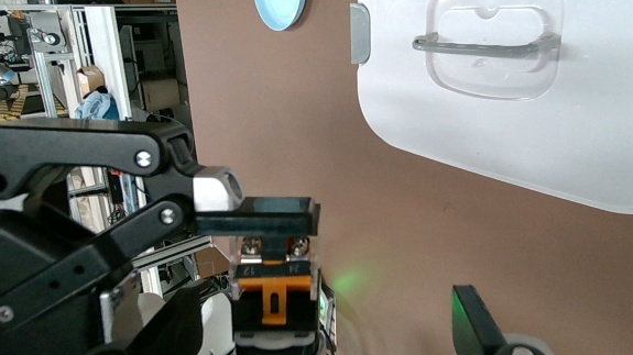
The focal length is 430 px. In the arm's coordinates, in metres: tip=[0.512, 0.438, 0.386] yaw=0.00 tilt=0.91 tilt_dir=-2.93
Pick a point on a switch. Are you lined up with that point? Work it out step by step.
Switch: pixel (276, 308)
Spot straight below the gripper: (326, 293)
Error right in the picture ≈ 0.009 m (measured in the arm's xy plane; from this camera angle, the point appears left of the landing spot)
Error up in the picture ≈ 0.012 m (measured in the arm's xy plane; from this camera angle, the point appears below the landing spot)
Picture right, in the arm's axes = (cos(yaw), sin(yaw)) = (cos(0.00), sin(0.00)) = (1.000, 0.000)
Picture up, in the arm's axes = (-sin(yaw), cos(yaw)) = (0.000, 1.000)
Move = error right * picture right + error up * picture up = 0.009 * (1.000, 0.000) + 0.012 * (0.000, 1.000) = (0.009, 0.012) m
New position = tip + move = (0.512, 0.438) + (0.009, 0.012) = (0.521, 0.450) m
Length of the move = sqrt(0.009^2 + 0.012^2) = 0.015 m
Lined up (within 0.02 m)? 0.015 < 0.02, so yes
